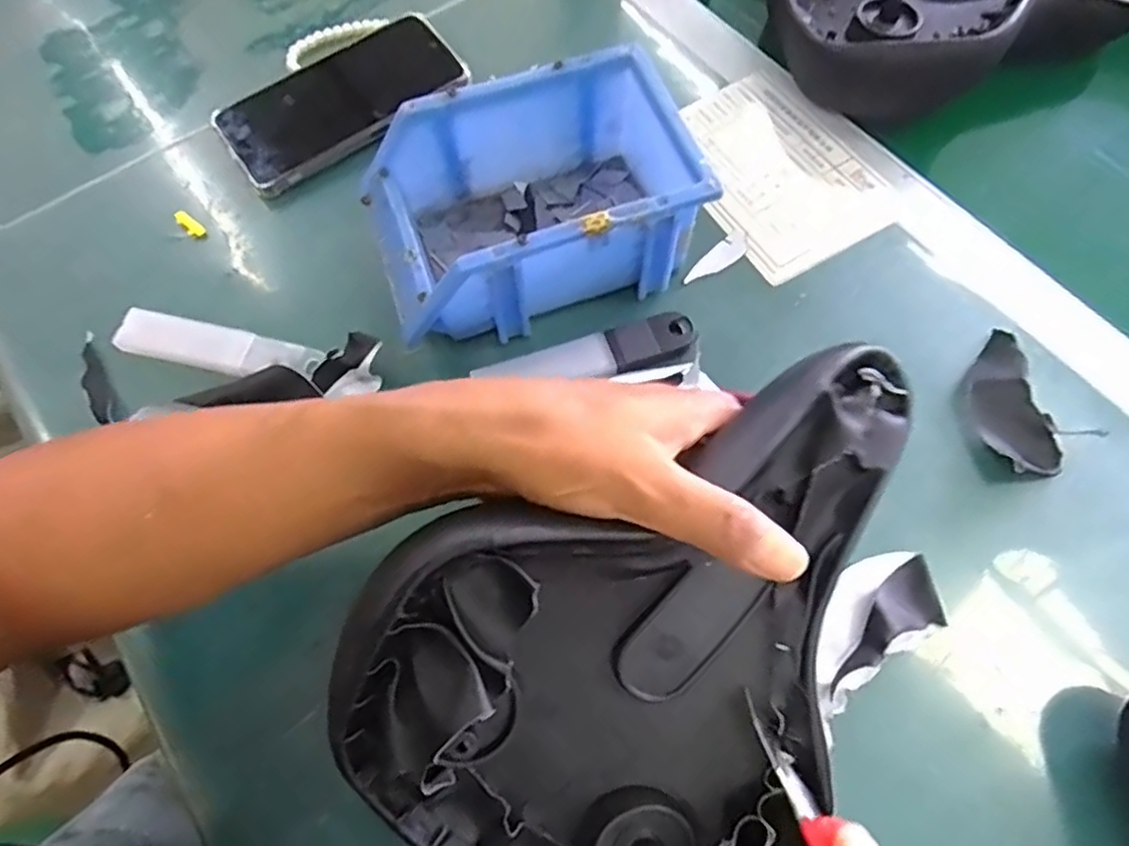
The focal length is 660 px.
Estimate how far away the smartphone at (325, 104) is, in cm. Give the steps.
Edges: (235, 160), (447, 44)
True span parallel to the image plane ≈ 16.6 cm
Span in the image = √((447 - 235)² + (160 - 44)²) = 242 px
Depth = focal length · true span / span in the image = 660 · 16.6 / 242 = 45.3 cm
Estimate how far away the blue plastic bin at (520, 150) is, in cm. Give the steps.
Edges: (379, 246), (699, 150)
True span parallel to the image plane ≈ 19.2 cm
Span in the image = √((699 - 379)² + (246 - 150)²) = 334 px
Depth = focal length · true span / span in the image = 660 · 19.2 / 334 = 37.9 cm
